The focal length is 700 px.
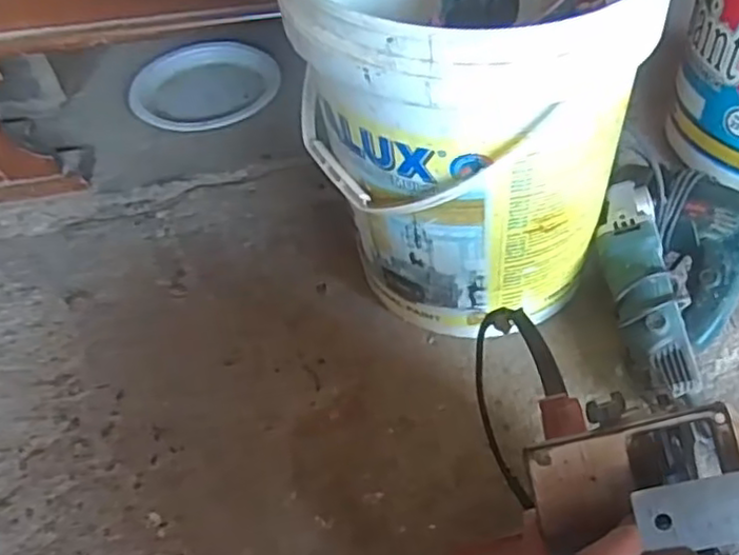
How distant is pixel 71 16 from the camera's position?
32.90 inches

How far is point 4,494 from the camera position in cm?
70.8

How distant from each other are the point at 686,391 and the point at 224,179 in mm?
637

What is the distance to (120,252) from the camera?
2.944 feet

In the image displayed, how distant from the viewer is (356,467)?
0.67 meters

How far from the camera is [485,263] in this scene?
0.64m

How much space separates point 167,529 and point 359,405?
0.20 meters

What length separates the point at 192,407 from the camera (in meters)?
0.74

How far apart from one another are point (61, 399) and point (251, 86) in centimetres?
54.4

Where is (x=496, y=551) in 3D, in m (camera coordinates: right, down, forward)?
(0.092, 0.196, 0.486)

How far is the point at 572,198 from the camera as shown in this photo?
617 mm

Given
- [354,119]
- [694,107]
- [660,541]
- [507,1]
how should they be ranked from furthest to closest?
1. [694,107]
2. [507,1]
3. [354,119]
4. [660,541]

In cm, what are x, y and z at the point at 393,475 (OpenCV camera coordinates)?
(2.5, 18.6, 65.3)

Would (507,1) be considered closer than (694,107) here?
Yes

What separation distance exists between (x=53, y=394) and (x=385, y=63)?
19.92 inches

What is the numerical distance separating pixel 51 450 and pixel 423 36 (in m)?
0.54

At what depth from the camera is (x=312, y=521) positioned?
637mm

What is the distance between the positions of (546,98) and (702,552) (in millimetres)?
325

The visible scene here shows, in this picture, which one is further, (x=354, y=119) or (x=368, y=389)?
(x=368, y=389)

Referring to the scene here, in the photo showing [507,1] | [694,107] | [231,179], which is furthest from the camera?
[231,179]

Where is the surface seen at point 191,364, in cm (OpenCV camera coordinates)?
(-17.9, 9.3, 77.2)

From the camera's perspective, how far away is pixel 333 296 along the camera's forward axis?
0.81 metres

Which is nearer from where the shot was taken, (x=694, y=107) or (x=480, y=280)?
(x=480, y=280)
